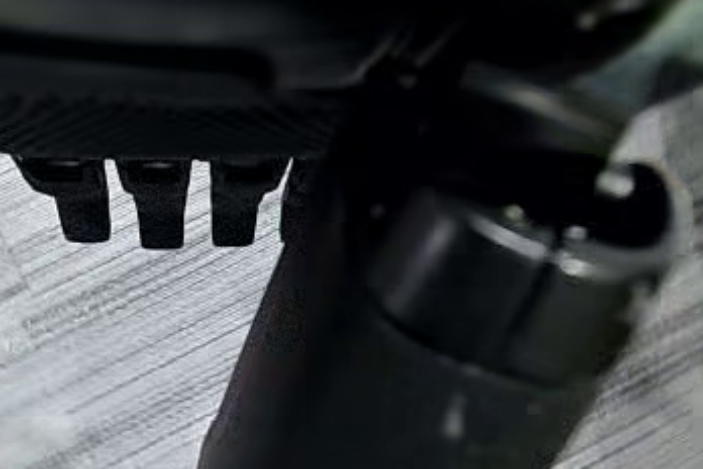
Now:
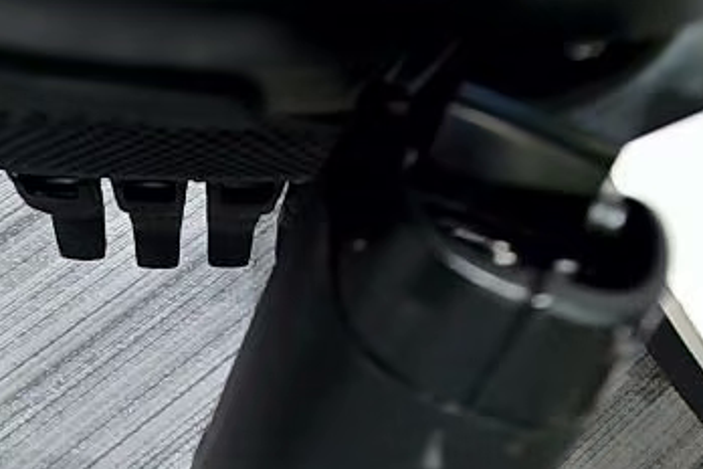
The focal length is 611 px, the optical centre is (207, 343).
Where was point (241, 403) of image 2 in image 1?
on the gripper
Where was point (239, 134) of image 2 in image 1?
on the gripper
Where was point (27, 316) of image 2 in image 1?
hidden
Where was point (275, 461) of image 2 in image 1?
on the gripper
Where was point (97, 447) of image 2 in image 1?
hidden
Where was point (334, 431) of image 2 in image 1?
on the gripper
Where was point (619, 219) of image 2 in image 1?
on the gripper
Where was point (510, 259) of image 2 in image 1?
on the gripper
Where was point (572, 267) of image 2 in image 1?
on the gripper
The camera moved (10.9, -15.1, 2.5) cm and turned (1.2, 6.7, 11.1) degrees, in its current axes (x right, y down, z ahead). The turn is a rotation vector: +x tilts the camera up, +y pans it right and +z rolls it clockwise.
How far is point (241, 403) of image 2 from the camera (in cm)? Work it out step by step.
In image 1: it moves with the camera, so can't triangulate
Estimated depth ≈ 7.4 cm
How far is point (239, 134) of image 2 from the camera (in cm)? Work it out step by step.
In image 1: it moves with the camera, so can't triangulate
Estimated depth ≈ 7.1 cm
